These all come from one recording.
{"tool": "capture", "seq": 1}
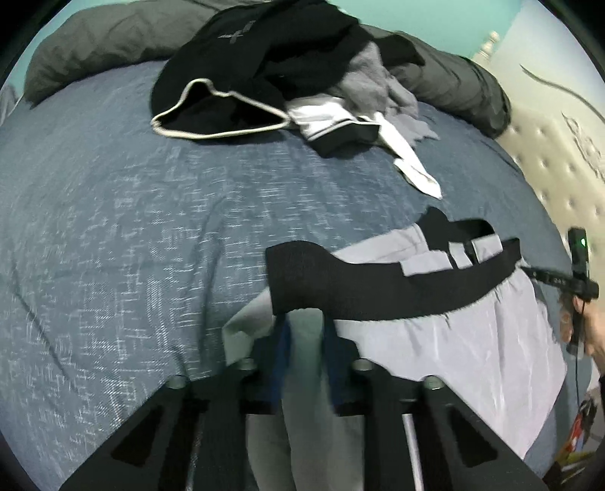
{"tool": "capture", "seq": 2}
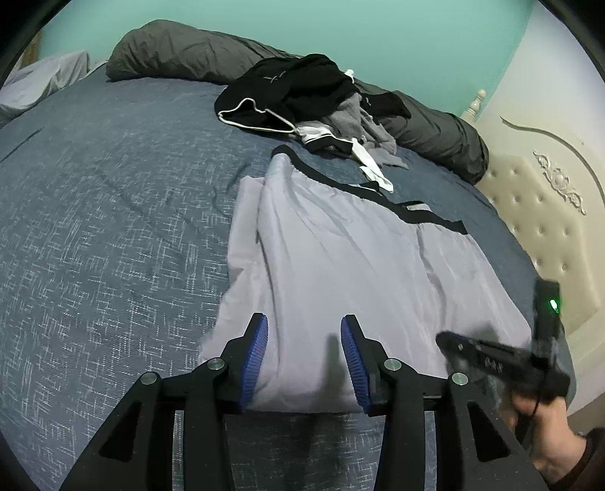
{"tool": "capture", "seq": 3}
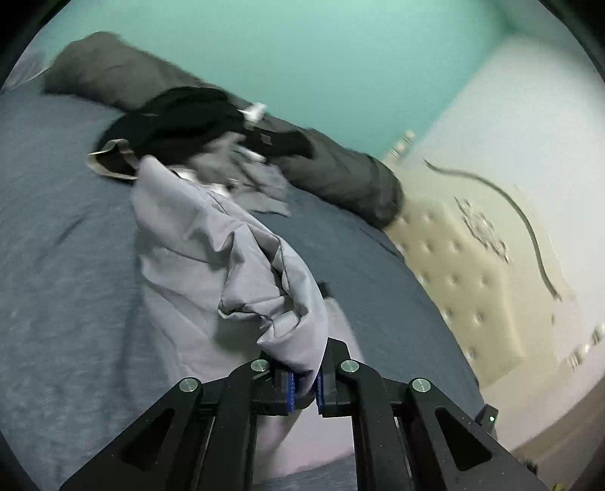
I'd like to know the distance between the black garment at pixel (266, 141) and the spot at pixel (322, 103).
44 cm.
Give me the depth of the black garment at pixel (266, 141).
74 cm.
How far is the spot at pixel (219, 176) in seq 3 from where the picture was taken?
49 cm.
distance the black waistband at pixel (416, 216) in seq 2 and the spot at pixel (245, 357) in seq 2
40 cm.
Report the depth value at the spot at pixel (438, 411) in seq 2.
6 cm.
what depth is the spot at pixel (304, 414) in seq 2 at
16 cm.
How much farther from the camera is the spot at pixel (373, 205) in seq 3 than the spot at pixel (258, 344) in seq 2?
91 cm.
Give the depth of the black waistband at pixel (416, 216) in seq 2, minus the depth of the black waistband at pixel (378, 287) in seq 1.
23 cm.
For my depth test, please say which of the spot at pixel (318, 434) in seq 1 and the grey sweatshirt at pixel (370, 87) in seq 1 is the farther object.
The grey sweatshirt at pixel (370, 87) in seq 1.
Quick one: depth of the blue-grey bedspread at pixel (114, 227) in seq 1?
15 cm.
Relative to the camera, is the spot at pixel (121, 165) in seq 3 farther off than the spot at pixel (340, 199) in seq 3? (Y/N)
N.
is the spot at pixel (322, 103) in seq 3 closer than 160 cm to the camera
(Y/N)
Y.
